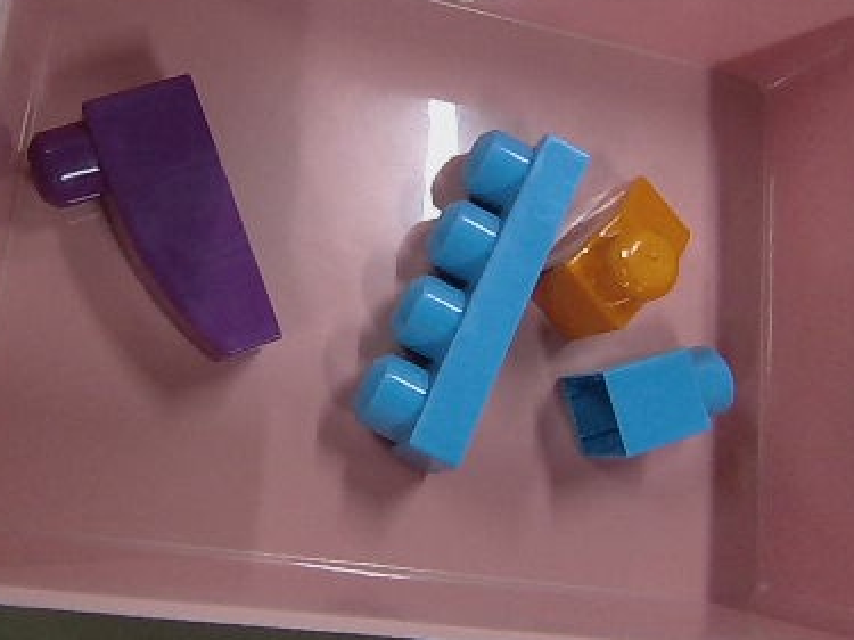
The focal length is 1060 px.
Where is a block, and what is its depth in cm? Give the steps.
Location: (456, 322)
Endpoints: (398, 453), (527, 147)
Size in the image = √((527 - 398)² + (453 - 147)²) = 332 px
Actual size ≈ 12.1 cm
Distance = focal length × actual size / size in the image = 1060 × 12.1 / 332 = 38.6 cm
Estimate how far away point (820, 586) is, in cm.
38.2
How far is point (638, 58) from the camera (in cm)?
44.6
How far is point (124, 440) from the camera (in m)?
0.355
